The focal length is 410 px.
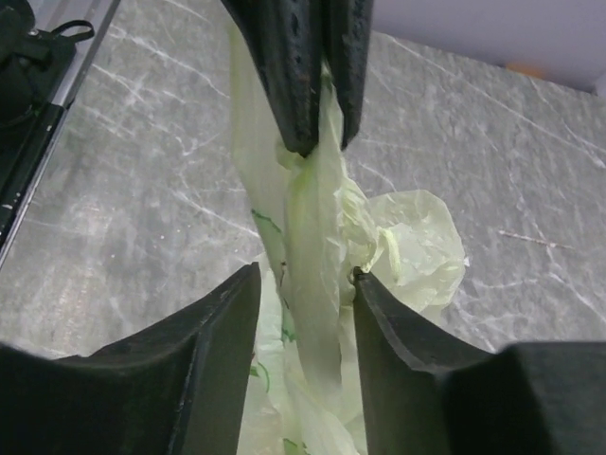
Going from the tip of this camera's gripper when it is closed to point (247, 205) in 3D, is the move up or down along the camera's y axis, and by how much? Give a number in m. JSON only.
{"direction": "up", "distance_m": 0.040}

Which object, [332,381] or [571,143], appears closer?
[332,381]

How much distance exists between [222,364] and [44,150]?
39.0 cm

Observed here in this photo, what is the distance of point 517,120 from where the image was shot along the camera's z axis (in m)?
0.556

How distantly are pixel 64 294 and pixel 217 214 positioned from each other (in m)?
0.145

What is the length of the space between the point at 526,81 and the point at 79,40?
0.592m

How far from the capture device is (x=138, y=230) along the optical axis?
384mm

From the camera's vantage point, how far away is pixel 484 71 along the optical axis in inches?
22.99

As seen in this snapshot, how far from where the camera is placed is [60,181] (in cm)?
38.7

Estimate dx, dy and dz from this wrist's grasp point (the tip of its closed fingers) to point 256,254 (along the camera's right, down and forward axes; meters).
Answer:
(-0.045, 0.008, 0.249)

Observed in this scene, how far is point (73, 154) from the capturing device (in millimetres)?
401

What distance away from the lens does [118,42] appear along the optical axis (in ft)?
1.528

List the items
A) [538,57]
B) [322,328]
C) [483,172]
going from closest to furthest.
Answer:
[322,328] < [483,172] < [538,57]

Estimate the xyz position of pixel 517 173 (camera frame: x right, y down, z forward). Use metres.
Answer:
(0.277, -0.069, 0.516)

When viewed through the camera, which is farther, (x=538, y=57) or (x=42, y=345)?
(x=538, y=57)

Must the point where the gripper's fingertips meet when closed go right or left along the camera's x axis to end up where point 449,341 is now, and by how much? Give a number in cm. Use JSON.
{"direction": "right", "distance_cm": 2.9}

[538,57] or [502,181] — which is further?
[538,57]

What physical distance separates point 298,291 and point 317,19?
74 mm

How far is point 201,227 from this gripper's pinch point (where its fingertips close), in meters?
0.267

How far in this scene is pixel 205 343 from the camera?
8.2cm

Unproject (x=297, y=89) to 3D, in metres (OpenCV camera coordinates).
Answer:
(-0.001, -0.025, 0.075)

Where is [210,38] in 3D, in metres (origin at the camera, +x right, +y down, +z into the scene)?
(-0.111, -0.227, 0.497)

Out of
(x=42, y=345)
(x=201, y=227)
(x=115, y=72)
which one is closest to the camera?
(x=42, y=345)

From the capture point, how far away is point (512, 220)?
0.483 m

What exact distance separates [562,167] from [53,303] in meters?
0.608

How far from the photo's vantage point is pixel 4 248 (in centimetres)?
35.3

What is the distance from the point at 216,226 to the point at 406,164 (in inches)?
9.20
